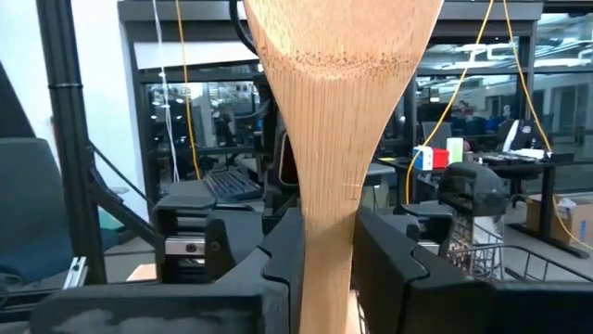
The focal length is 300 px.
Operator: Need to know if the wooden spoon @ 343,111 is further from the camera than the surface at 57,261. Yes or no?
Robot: no
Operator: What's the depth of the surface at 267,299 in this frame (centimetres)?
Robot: Depth: 4.0 cm.
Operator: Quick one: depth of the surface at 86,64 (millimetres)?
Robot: It's 2849 mm away.
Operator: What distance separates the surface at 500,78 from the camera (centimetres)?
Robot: Its depth is about 367.3 cm.
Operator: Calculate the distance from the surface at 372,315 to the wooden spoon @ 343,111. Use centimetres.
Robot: It comes to 5.8 cm.
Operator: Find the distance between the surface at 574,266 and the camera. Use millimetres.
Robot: Around 2360 mm.
